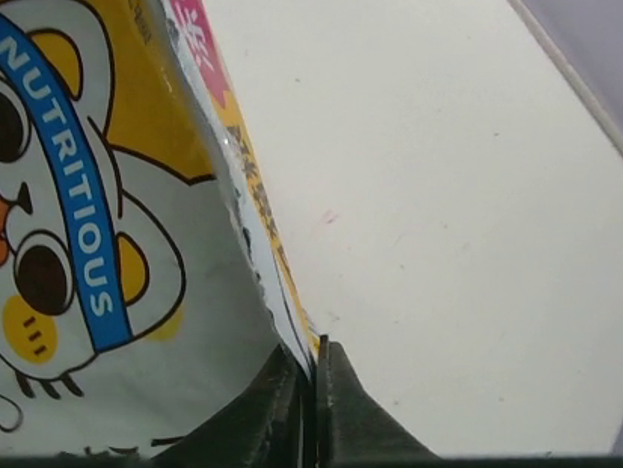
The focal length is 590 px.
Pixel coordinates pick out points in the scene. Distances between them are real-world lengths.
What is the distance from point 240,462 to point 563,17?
0.658 metres

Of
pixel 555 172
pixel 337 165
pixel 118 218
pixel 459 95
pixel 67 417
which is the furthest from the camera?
pixel 555 172

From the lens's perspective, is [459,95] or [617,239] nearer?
[459,95]

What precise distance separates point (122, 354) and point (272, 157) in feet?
0.933

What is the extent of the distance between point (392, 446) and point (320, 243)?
0.381 m

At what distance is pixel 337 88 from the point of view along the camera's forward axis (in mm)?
489

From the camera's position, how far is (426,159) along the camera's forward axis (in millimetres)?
524

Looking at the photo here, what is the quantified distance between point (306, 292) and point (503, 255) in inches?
8.35

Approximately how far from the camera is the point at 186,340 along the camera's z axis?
17.5cm

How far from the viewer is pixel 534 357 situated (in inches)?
21.81

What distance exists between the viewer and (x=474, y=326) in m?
0.523

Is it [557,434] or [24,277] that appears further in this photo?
[557,434]

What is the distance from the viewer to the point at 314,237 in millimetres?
458

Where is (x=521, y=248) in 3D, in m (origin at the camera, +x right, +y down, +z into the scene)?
(0.203, 0.014, 0.565)

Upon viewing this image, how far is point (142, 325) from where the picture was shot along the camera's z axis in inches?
7.06

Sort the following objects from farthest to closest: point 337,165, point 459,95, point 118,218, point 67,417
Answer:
point 459,95 → point 337,165 → point 67,417 → point 118,218

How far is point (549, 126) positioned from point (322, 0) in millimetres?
276

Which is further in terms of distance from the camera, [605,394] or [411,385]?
[605,394]

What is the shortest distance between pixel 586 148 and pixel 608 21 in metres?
0.127

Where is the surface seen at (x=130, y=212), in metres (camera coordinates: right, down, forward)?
(-0.052, -0.006, 0.174)

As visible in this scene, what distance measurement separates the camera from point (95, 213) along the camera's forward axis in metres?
0.178

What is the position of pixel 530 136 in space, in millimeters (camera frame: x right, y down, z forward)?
(220, -97, 593)

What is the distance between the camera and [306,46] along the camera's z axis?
0.481 metres
